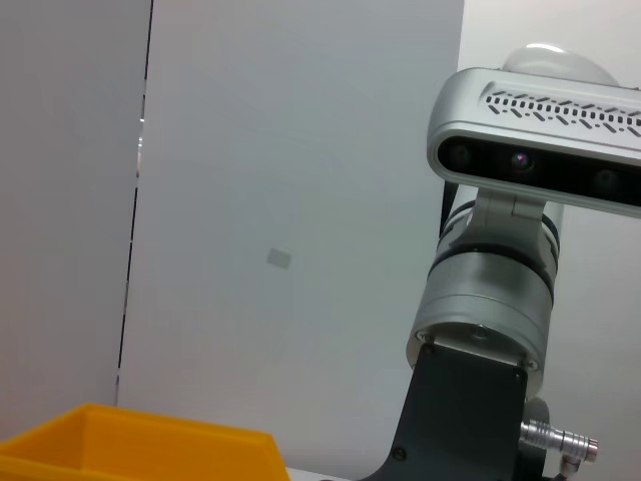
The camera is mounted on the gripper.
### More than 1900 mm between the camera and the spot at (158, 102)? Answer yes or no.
No

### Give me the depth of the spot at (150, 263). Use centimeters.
Depth: 79.9 cm.

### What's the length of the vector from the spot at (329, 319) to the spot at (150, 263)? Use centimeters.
Estimated: 24.4 cm.

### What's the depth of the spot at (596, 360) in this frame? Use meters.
Somewhere near 2.178 m.

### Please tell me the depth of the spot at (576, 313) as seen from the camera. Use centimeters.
The camera is 216.8 cm from the spot at (576, 313).

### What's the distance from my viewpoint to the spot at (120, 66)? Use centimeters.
That's 73.0 cm.

